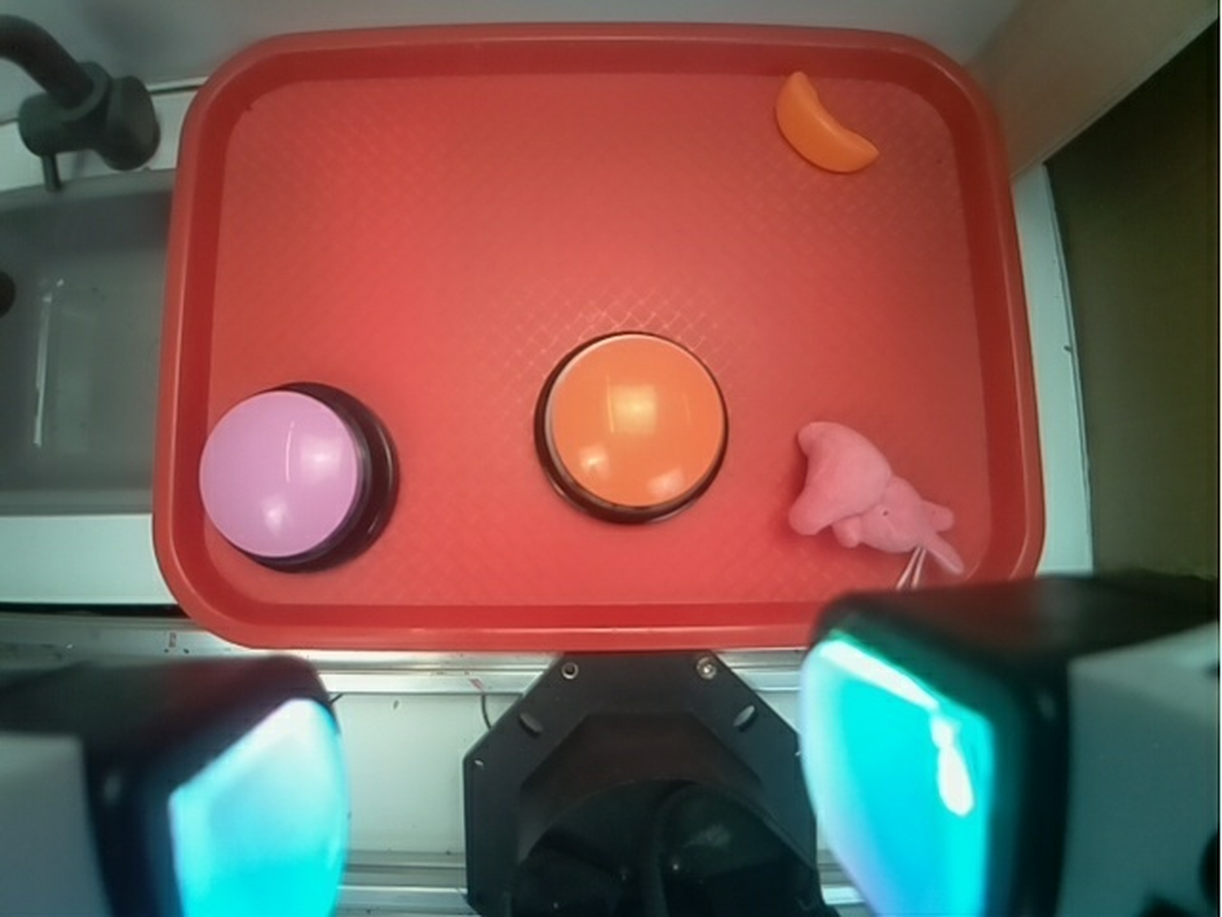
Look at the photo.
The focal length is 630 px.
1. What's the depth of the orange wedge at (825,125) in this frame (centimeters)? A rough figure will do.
30 centimeters or so.
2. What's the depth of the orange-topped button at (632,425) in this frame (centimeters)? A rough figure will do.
26 centimeters or so.
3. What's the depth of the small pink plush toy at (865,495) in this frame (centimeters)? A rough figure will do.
28 centimeters or so.
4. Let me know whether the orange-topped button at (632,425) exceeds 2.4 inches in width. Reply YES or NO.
YES.
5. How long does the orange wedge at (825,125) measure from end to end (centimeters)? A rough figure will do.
Roughly 6 centimeters at its longest.
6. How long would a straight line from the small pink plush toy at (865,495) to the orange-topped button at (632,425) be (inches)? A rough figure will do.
It comes to 4 inches.
